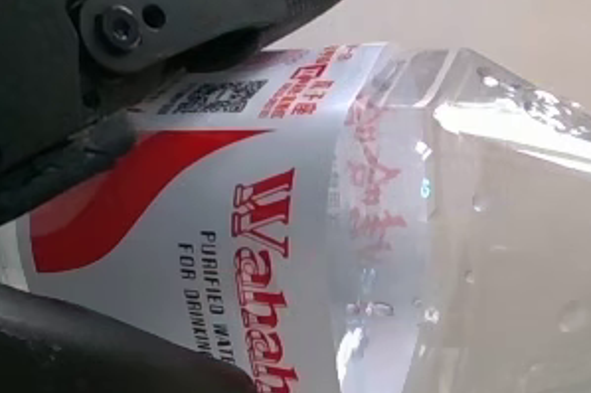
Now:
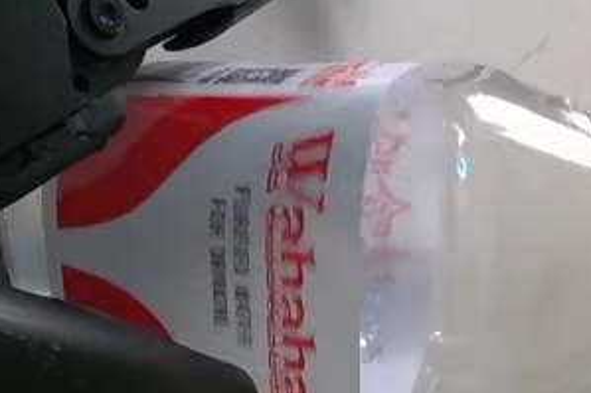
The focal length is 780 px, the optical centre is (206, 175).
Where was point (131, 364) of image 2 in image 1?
on the gripper
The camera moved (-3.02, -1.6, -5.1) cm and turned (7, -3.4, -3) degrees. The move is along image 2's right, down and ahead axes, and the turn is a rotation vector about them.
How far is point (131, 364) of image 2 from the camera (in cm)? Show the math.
Match in image 1: it moves with the camera, so can't triangulate
Estimated depth ~ 7.2 cm
